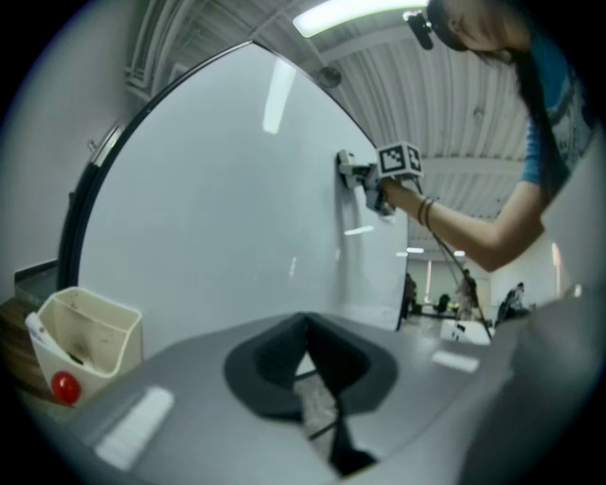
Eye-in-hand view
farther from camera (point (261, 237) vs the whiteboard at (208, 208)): point (261, 237)
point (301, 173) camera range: 298 millimeters
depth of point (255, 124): 232 millimeters
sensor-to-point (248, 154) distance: 226 millimeters
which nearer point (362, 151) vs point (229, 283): point (229, 283)
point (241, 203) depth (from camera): 220 millimeters
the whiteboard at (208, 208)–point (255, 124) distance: 197 millimeters
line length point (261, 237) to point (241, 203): 66 millimeters
